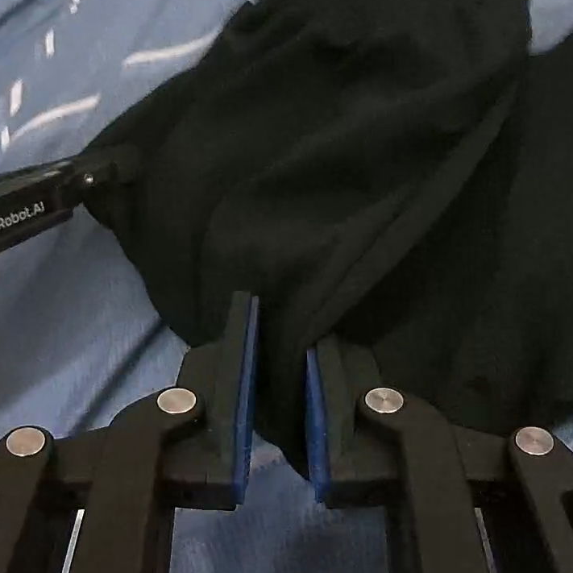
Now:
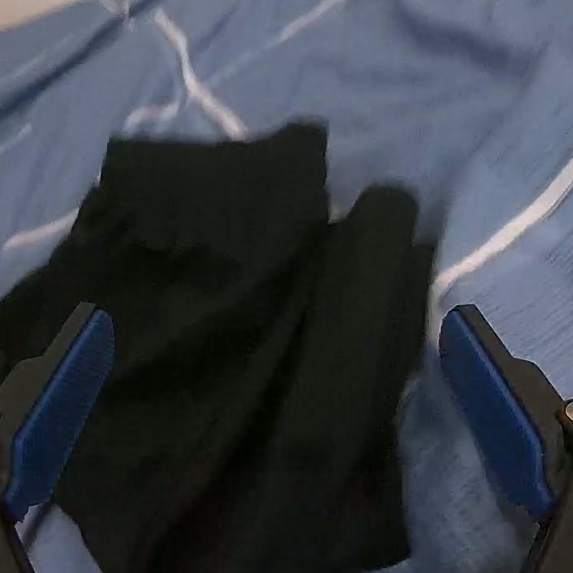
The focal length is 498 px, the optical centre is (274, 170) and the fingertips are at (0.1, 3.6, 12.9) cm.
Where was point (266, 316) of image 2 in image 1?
[466, 121]
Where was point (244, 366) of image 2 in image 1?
[432, 171]
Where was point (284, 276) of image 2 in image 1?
[491, 84]
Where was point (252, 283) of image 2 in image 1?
[461, 82]
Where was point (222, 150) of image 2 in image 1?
out of view
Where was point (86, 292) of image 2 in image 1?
[244, 90]
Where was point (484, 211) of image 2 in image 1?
out of view
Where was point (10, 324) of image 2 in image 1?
[148, 127]
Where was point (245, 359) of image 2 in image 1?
[433, 165]
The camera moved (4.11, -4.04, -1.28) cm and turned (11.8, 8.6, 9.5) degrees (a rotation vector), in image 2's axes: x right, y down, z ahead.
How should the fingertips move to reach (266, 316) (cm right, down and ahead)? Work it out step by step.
In image 1: (466, 121)
Lens distortion: too large to triangulate
Estimated depth ≈ 16.0 cm
Right of the camera = (x − centre x) × depth / focal length = (266 − 274) × 16.0 / 498 = -0.3 cm
Down from the camera = (y − centre y) × depth / focal length = (316 − 170) × 16.0 / 498 = 4.7 cm
From the fingertips = (right, down, depth) − fingertips = (-0.3, 4.7, 16.0) − (0.1, 3.6, 12.9) = (-0.4, 1.1, 3.1) cm
Between the fingers? no
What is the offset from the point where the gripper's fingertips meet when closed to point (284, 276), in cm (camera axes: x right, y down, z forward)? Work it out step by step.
In image 1: (491, 84)
Lens distortion: too large to triangulate
Estimated depth ≈ 16.5 cm
Right of the camera = (x − centre x) × depth / focal length = (284 − 274) × 16.5 / 498 = 0.3 cm
Down from the camera = (y − centre y) × depth / focal length = (276 − 170) × 16.5 / 498 = 3.5 cm
From the fingertips = (right, down, depth) − fingertips = (0.3, 3.5, 16.5) − (0.1, 3.6, 12.9) = (0.2, -0.1, 3.6) cm
Between the fingers? no
